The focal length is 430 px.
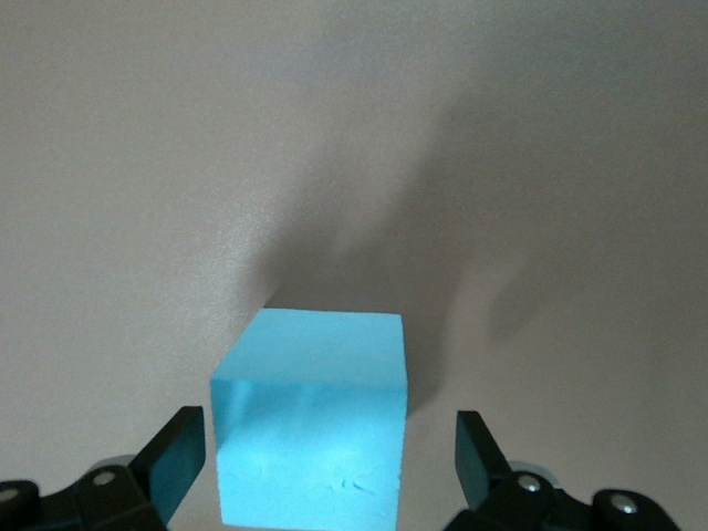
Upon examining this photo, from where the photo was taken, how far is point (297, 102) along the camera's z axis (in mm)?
164

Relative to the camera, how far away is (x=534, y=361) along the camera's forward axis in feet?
0.619

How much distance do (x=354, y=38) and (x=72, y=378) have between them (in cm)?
19.6

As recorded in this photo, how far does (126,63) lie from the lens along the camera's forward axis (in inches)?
6.40

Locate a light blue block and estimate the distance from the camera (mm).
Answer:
[310, 426], 133 mm

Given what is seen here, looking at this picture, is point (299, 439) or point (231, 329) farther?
point (231, 329)

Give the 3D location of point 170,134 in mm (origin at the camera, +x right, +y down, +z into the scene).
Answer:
(-74, -54, 169)

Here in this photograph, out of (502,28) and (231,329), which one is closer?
(502,28)

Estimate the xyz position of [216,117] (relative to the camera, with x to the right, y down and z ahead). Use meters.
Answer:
(-0.055, -0.059, 0.167)

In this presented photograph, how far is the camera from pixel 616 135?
0.162 meters

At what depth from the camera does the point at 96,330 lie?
0.194 metres

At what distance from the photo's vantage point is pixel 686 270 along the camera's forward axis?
17.5cm

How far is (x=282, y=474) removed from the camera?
0.139 m

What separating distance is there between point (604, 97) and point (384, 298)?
0.374ft

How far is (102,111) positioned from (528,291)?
18.7 centimetres

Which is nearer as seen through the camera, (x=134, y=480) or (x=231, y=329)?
(x=134, y=480)

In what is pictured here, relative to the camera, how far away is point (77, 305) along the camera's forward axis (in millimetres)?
191

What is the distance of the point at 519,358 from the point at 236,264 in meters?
0.130
